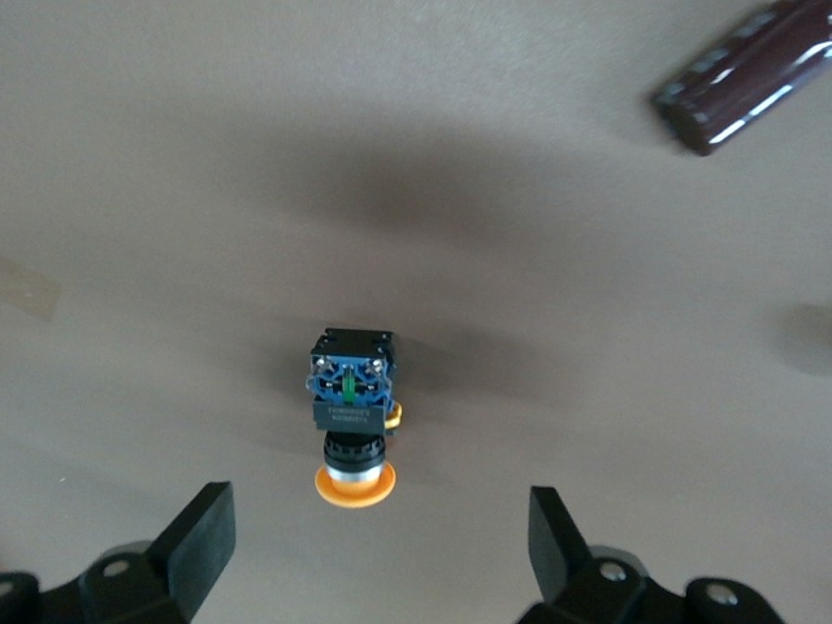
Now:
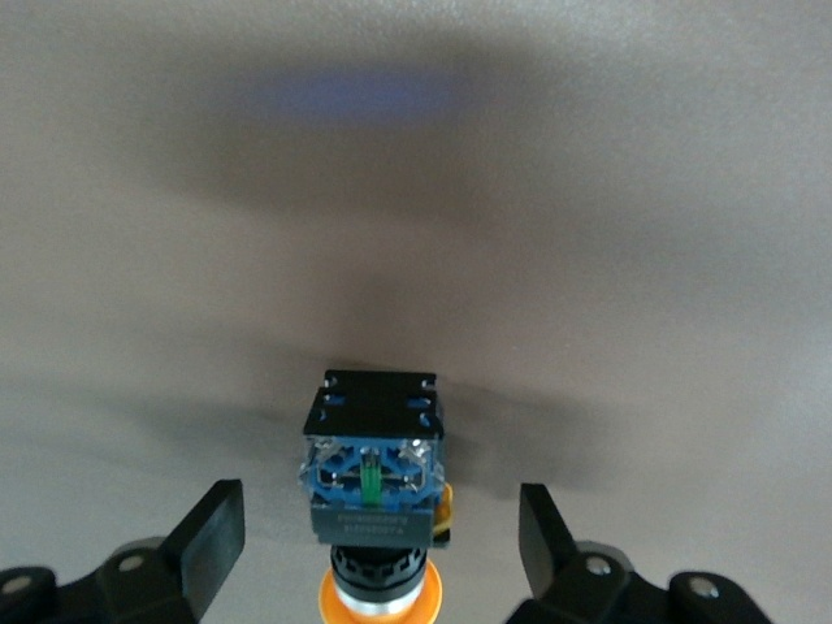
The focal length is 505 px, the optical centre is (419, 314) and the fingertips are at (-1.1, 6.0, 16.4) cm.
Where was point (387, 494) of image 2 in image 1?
[358, 395]
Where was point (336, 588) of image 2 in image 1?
[326, 466]
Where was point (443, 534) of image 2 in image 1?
[394, 431]
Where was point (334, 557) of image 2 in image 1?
[326, 443]
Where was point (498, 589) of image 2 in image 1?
[436, 495]
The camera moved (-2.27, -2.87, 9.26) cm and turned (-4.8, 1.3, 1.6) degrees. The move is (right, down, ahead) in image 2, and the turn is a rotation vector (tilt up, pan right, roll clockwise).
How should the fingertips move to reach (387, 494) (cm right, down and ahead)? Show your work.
Match in image 1: (358, 395)
Lens distortion: small
Without the rotation = (358, 395) rotated by (4.8, -1.3, -1.6) degrees = (349, 354)
Shift in y = 354 − 494 = -140 px
Pixels from centre = 354 − 314 = 40 px
Depth = (focal length × move down − pixels from centre × move ahead) ÷ shift = (505 × (-2.87) − 40 × 9.26) ÷ (-140) = (-1449.35 − 370.4) ÷ (-140) = -1819.75 ÷ (-140) = 13.0 cm
Right of the camera = (x − centre x) × depth ÷ focal length = (387 − 419) × 13.0 ÷ 505 = -0.8 cm
Down from the camera = (y − centre y) × depth ÷ focal length = (494 − 314) × 13.0 ÷ 505 = 4.6 cm
From the fingertips = (right, down, depth) − fingertips = (-0.8, 4.6, 13.0) − (-1.1, 6.0, 16.4) = (0.3, -1.4, -3.4) cm
Between the fingers? maybe
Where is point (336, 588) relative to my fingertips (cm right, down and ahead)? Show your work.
Match in image 1: (326, 466)
Lens distortion: small
Without the rotation = (326, 466) rotated by (4.8, -1.3, -1.6) degrees = (320, 424)
Shift in y = 424 − 588 = -164 px
Pixels from centre = 424 − 314 = 110 px
Depth = (focal length × move down − pixels from centre × move ahead) ÷ shift = (505 × (-2.87) − 110 × 9.26) ÷ (-164) = (-1449.35 − 1018.6) ÷ (-164) = -2467.95 ÷ (-164) = 15.0 cm
Right of the camera = (x − centre x) × depth ÷ focal length = (336 − 419) × 15.0 ÷ 505 = -2.5 cm
Down from the camera = (y − centre y) × depth ÷ focal length = (588 − 314) × 15.0 ÷ 505 = 8.1 cm
From the fingertips = (right, down, depth) − fingertips = (-2.5, 8.1, 15.0) − (-1.1, 6.0, 16.4) = (-1.4, 2.1, -1.4) cm
Between the fingers? no
